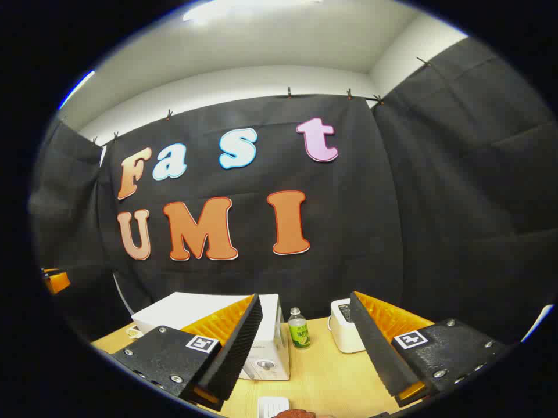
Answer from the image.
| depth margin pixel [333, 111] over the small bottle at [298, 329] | 41.1 centimeters. |
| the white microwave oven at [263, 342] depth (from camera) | 27.8 centimeters. |
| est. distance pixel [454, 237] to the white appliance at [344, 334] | 59.2 centimeters. |
